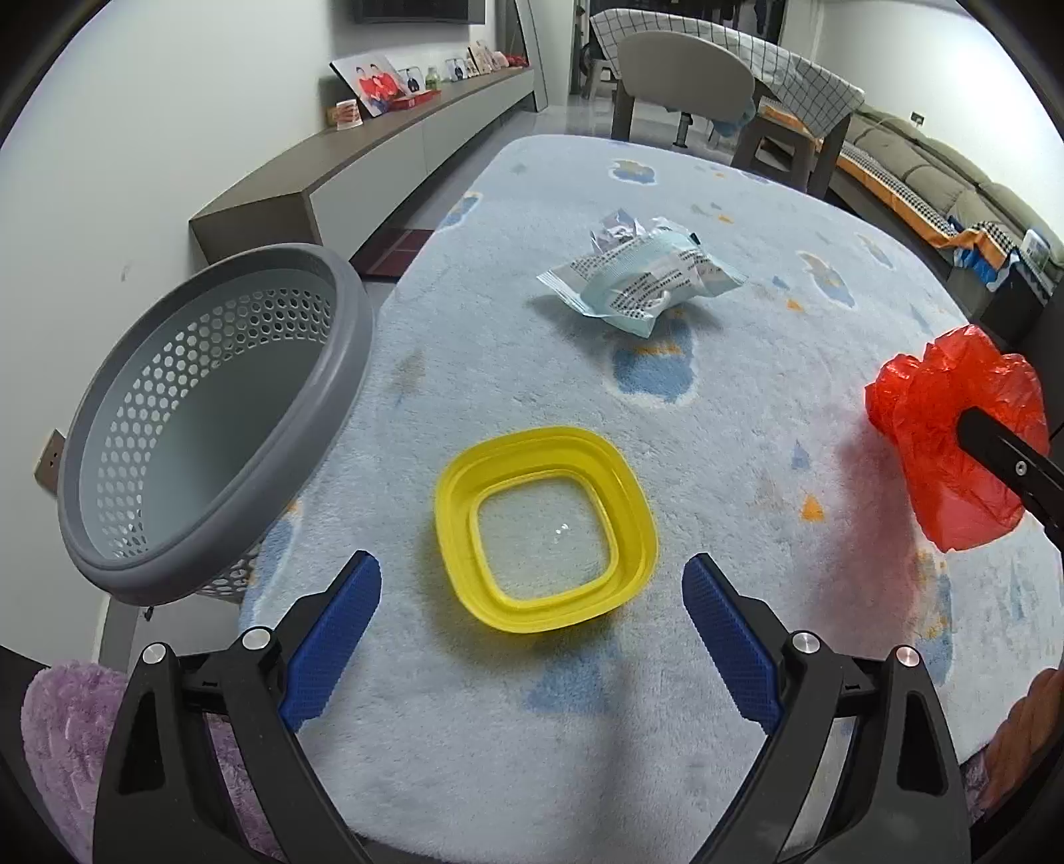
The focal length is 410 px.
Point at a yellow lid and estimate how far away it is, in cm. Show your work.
Pixel: (542, 524)
Endpoints: (443, 559), (644, 496)
Size in pixels = √((644 - 443)² + (559 - 496)²) = 211 px
Real size ≈ 7.4 cm
Distance from the camera = focal length · real size / size in pixels = 410 · 7.4 / 211 = 14.4 cm
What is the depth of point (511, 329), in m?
0.213
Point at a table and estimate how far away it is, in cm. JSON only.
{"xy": [764, 465], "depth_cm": 17.2}
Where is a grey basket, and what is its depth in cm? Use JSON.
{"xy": [199, 425], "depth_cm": 28.9}
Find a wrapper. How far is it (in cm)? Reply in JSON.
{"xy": [638, 280], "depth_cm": 19.5}
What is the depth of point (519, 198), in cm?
31.0
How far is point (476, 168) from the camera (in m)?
1.446
